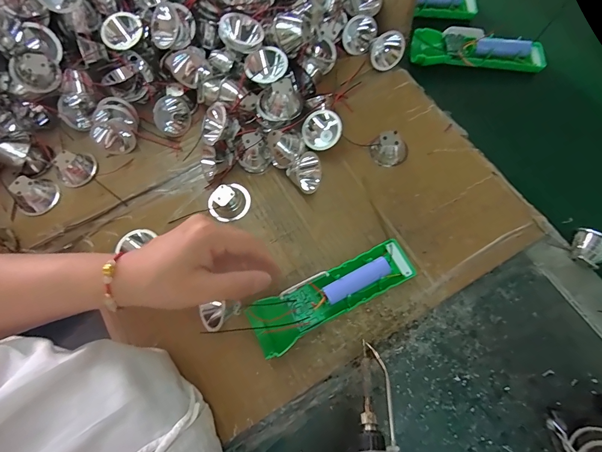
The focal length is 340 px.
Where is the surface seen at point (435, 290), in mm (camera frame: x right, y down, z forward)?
(130, 63, 327)

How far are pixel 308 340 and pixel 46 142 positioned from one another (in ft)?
1.213

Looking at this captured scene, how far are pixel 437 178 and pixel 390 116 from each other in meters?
0.092

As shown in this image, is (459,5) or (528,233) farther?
(459,5)

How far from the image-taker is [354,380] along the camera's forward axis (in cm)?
31.2

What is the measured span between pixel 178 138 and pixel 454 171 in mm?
312

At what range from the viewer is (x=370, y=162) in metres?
0.382

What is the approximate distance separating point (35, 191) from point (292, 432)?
0.346m

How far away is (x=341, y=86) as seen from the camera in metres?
0.404

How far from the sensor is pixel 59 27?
15.08 inches

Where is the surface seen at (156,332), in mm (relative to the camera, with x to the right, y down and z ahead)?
(-136, 100, 318)

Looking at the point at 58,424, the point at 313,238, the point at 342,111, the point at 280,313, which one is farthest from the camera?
the point at 342,111

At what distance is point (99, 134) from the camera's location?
1.178ft

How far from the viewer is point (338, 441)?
29.7cm

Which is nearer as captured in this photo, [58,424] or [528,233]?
[58,424]

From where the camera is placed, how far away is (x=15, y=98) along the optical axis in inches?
13.96

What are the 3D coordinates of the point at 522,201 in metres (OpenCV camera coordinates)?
(0.227, -0.025, 0.345)

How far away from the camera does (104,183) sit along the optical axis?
0.370m

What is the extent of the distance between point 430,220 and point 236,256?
20.4cm

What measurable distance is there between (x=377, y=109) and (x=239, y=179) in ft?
0.594

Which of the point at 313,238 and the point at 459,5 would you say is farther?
the point at 459,5

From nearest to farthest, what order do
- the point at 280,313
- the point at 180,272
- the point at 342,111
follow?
1. the point at 180,272
2. the point at 280,313
3. the point at 342,111

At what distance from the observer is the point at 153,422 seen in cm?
22.5
